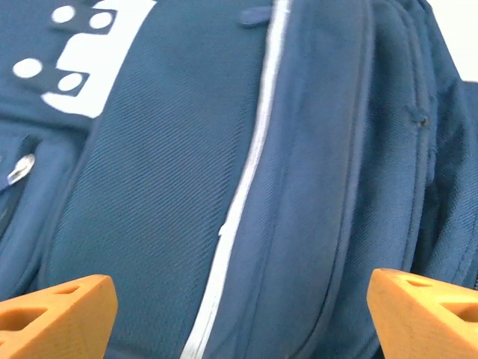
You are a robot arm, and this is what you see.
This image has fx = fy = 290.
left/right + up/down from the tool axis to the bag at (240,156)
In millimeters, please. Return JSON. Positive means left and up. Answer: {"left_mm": -1, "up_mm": 12}
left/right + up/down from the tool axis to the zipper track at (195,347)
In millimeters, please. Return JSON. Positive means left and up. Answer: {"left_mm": 19, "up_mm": -53}
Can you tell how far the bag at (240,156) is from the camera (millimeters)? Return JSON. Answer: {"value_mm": 160}
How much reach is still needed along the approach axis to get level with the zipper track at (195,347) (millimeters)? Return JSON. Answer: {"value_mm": 14}
